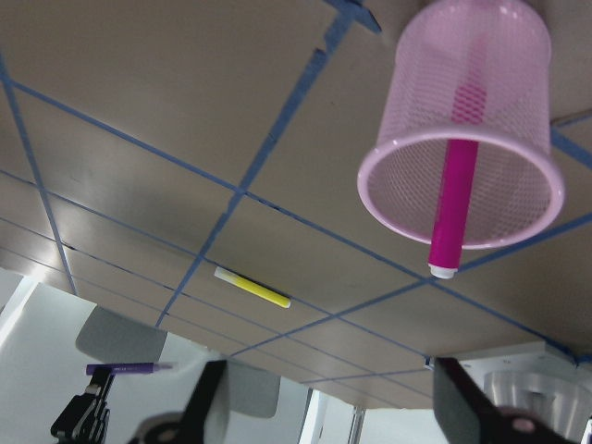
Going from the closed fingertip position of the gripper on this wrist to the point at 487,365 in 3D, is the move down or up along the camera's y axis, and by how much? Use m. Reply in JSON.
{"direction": "down", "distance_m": 0.160}

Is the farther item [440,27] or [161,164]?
[161,164]

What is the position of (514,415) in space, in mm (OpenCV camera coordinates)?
(57, 51, 112)

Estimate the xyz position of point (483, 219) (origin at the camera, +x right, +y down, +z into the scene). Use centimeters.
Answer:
(10.1, -0.1, 23.4)

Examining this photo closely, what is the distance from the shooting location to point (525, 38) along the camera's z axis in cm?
20.3

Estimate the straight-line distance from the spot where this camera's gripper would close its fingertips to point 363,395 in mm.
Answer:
1175

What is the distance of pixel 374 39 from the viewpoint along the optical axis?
255mm

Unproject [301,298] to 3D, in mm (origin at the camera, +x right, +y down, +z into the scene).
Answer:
(5, 121, 685)

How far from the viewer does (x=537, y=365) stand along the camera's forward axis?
596 mm

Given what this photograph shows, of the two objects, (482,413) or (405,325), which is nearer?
(482,413)

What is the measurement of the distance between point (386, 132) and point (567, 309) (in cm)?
39.4

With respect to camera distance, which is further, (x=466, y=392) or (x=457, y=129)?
(x=457, y=129)

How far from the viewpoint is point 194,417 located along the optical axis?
121 millimetres

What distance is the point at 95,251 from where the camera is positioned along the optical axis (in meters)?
0.79

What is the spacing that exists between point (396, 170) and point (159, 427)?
184mm

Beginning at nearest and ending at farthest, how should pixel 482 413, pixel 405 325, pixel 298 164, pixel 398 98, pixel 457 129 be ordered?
pixel 482 413
pixel 457 129
pixel 398 98
pixel 298 164
pixel 405 325

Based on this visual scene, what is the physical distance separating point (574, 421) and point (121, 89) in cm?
69.9

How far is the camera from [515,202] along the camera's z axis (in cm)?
22.1

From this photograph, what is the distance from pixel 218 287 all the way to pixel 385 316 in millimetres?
295

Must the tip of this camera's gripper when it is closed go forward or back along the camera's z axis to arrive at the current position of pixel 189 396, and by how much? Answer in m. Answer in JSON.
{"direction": "back", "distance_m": 0.030}

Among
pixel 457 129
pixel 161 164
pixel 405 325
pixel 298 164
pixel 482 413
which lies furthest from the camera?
pixel 405 325

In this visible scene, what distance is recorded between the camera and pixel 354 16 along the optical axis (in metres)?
0.25

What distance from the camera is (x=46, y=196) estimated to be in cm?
62.6

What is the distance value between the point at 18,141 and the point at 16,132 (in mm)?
20

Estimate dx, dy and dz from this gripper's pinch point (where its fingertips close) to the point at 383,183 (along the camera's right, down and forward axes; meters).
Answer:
(0.035, -0.079, 0.074)

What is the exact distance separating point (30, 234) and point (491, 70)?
2.849 ft

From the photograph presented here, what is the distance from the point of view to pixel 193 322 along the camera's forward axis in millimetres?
1052
